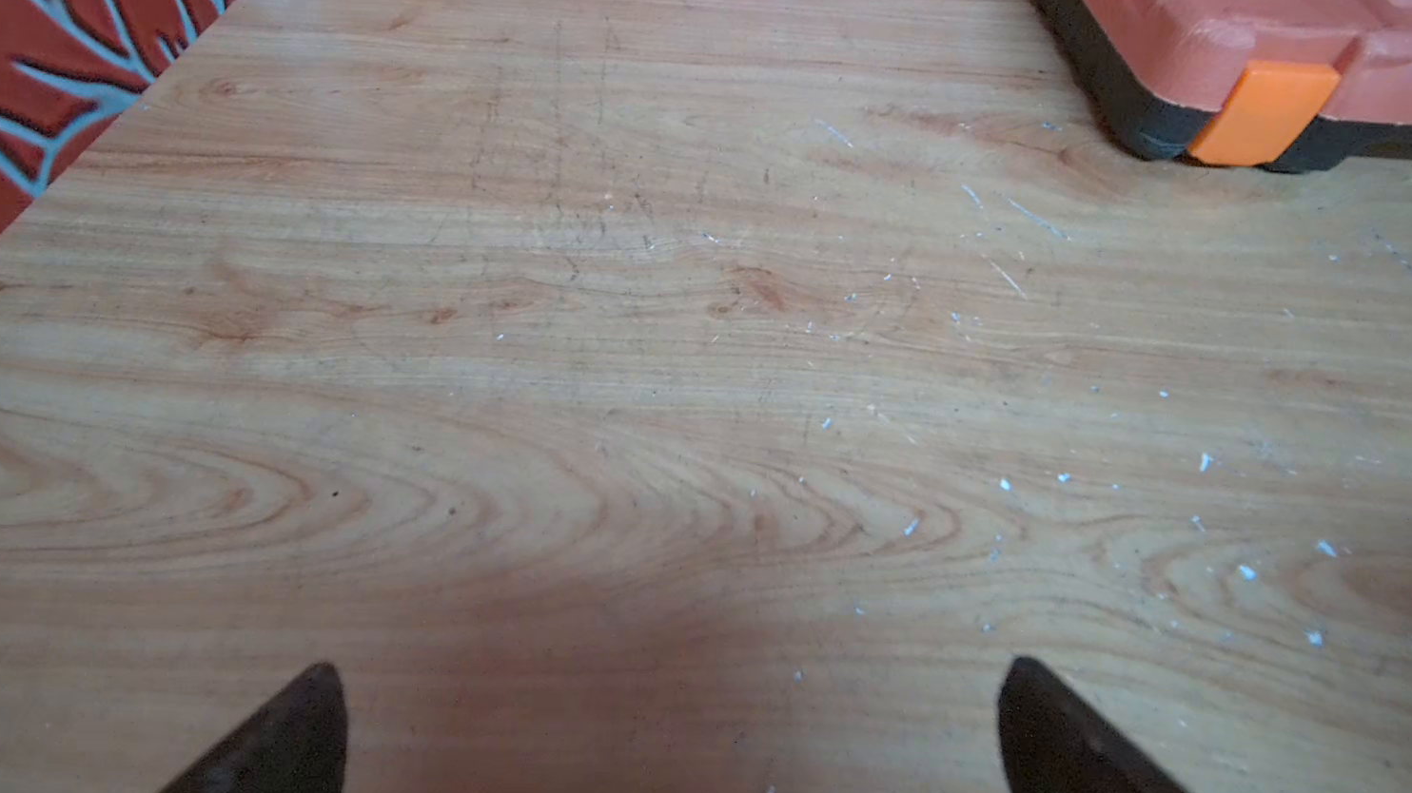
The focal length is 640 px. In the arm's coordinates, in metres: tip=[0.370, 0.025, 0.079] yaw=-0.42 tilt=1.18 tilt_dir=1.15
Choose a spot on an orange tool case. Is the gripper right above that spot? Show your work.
Orange tool case: pixel (1286, 18)
Going straight down, the gripper lands at: (664, 771)
Gap right in the picture ≈ 0.237 m
Gap up in the picture ≈ 0.220 m
Picture right, in the arm's axes = (cos(yaw), sin(yaw)) = (cos(-0.42), sin(-0.42)) = (0.913, -0.408)
Picture up, in the arm's axes = (-sin(yaw), cos(yaw)) = (0.408, 0.913)
Move = gap right × picture right + gap up × picture up = 0.237 × (0.913, -0.408) + 0.220 × (0.408, 0.913) = (0.306, 0.104) m
Goal = tip + move = (0.370, 0.025) + (0.306, 0.104) = (0.676, 0.129) m
Length of the move = √(0.306² + 0.104²) = 0.323 m
Lined up (within 0.02 m)? 0.323 ≥ 0.02, so no
